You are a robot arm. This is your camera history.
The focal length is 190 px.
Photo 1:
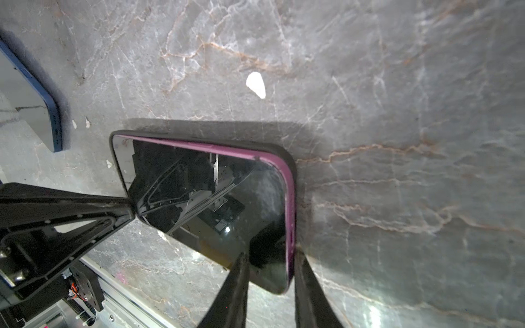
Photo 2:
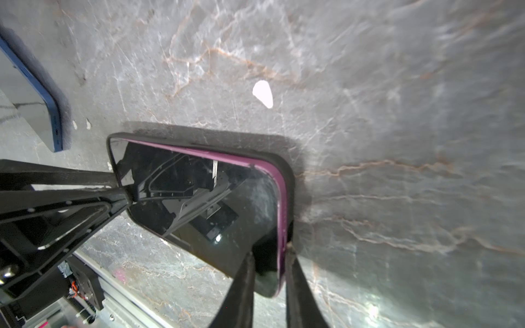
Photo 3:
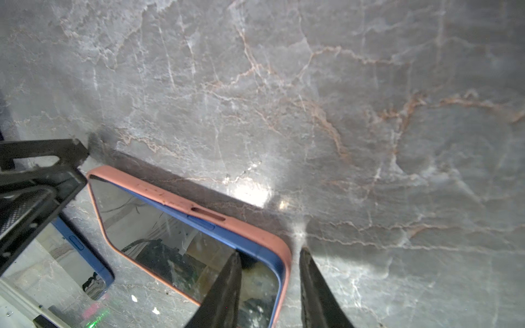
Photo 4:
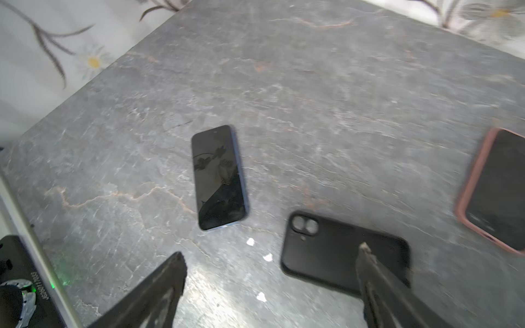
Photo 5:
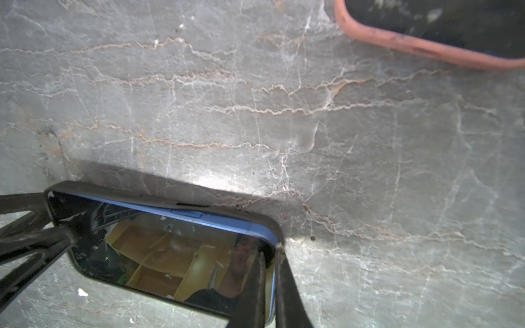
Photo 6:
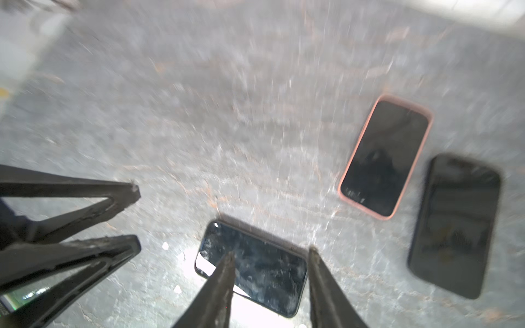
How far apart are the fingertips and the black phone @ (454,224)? Distance is 26.1 centimeters.
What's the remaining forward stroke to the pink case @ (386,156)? Roughly 16.2 centimeters.
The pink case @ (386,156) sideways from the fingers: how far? Around 16.1 centimeters to the right.
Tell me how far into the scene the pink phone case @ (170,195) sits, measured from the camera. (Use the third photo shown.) Estimated at 11.6 centimeters.
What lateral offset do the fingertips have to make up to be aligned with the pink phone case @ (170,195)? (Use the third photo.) About 6.1 centimeters to the left.
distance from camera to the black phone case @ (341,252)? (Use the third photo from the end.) Close to 23.4 centimeters.
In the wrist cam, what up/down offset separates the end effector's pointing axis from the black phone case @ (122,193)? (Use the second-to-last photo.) You need 1.6 centimeters up.
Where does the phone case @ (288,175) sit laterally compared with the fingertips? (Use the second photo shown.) Around 1.0 centimeters to the right.
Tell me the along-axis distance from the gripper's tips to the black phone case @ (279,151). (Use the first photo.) The black phone case @ (279,151): 1.9 centimeters.
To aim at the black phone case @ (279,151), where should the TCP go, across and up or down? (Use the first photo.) 0.6 centimeters to the right and 5.0 centimeters up.
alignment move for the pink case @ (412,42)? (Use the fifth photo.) It needs 5.2 centimeters to the right and 9.2 centimeters up.
